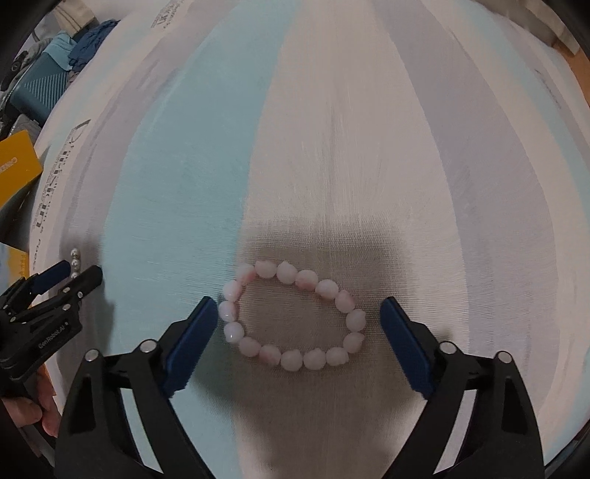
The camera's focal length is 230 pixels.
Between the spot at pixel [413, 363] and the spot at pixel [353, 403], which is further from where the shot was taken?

the spot at pixel [353, 403]

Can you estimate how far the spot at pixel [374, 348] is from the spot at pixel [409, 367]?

4.0cm

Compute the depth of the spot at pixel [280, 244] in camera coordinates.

13.4cm

